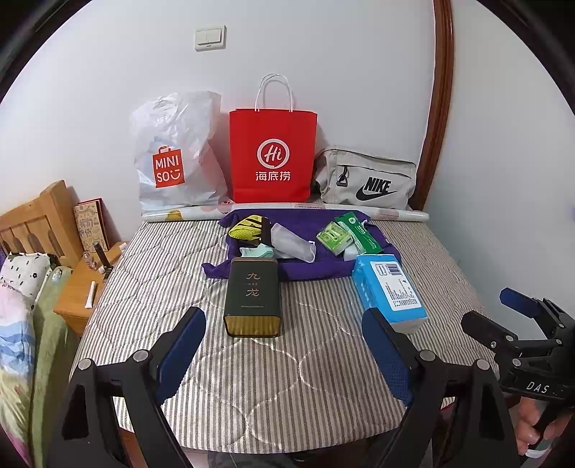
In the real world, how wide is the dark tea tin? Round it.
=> 8 centimeters
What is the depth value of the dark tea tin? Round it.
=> 31 centimeters
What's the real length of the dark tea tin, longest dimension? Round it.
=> 13 centimeters
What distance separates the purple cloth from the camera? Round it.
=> 40 centimeters
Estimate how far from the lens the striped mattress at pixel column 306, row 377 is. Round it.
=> 28 centimeters
